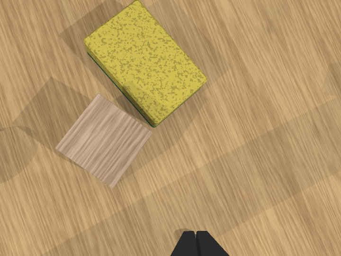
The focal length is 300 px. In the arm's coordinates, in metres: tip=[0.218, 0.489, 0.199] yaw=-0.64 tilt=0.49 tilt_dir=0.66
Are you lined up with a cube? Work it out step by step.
Cube: at (104, 141)
Going straight down, the gripper lands at: (159, 203)
Offset right in the picture ≈ -0.047 m
Offset up in the picture ≈ 0.053 m
Picture right, in the arm's axes = (cos(yaw), sin(yaw)) = (cos(-0.64), sin(-0.64)) = (0.802, -0.597)
Picture up, in the arm's axes = (-sin(yaw), cos(yaw)) = (0.597, 0.802)
Move = offset right · picture right + offset up · picture up = -0.047 · (0.802, -0.597) + 0.053 · (0.597, 0.802) = (-0.006, 0.071) m
Target = tip + move = (0.218, 0.489) + (-0.006, 0.071) = (0.212, 0.560) m
Distance to move = √((-0.006)² + 0.071²) = 0.071 m
Lined up (within 0.02 m)? 0.071 ≥ 0.02, so no
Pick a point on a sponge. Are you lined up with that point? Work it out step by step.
Sponge: at (144, 62)
Going straight down, the gripper lands at: (159, 203)
Offset right in the picture ≈ -0.016 m
Offset up in the picture ≈ 0.123 m
Picture right, in the arm's axes = (cos(yaw), sin(yaw)) = (cos(-0.64), sin(-0.64)) = (0.802, -0.597)
Picture up, in the arm's axes = (-sin(yaw), cos(yaw)) = (0.597, 0.802)
Move = offset right · picture right + offset up · picture up = -0.016 · (0.802, -0.597) + 0.123 · (0.597, 0.802) = (0.061, 0.108) m
Target = tip + move = (0.218, 0.489) + (0.061, 0.108) = (0.279, 0.597) m
Distance to move = √(0.061² + 0.108²) = 0.124 m
Lined up (within 0.02 m)? 0.124 ≥ 0.02, so no
